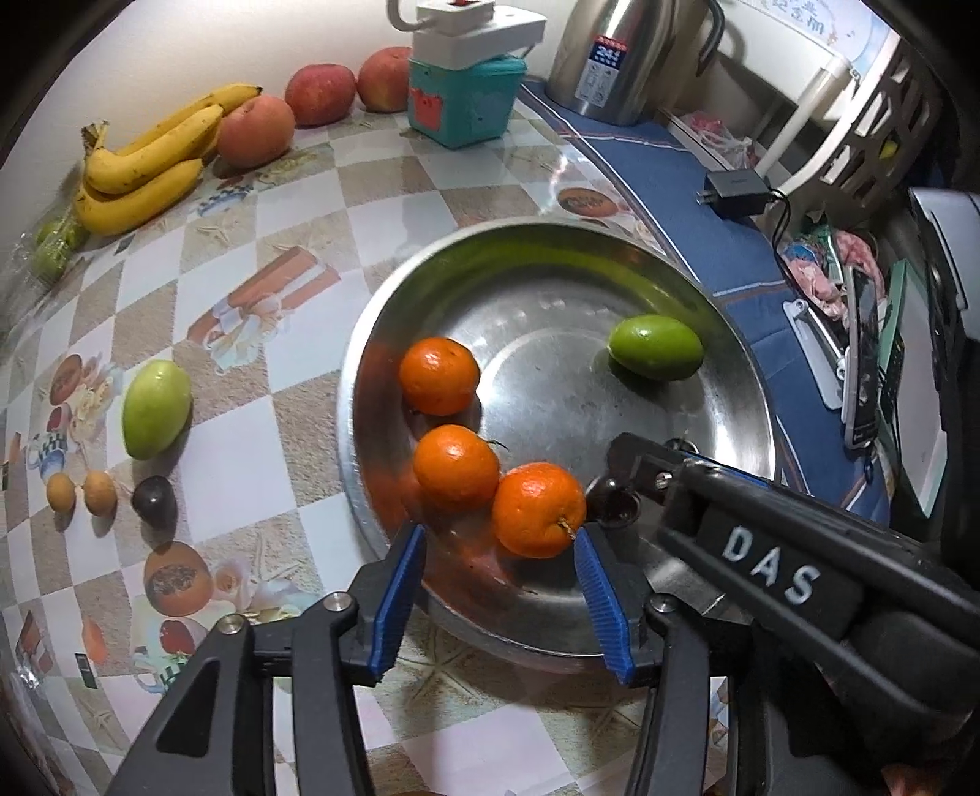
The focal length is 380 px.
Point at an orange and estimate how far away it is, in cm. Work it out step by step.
Location: (437, 371)
Edge pixels: (400, 365), (476, 388)
Apparent size = √((476 - 400)² + (388 - 365)²) = 79 px
Physical size ≈ 3.5 cm
Distance from the camera = focal length × physical size / apparent size = 380 × 3.5 / 79 = 16.8 cm
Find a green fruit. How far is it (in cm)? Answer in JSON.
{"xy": [655, 346], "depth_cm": 18.6}
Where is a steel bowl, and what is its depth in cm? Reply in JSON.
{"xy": [532, 294], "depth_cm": 21.3}
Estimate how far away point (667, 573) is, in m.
0.173
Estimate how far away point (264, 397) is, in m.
0.170
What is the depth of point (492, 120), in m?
0.243
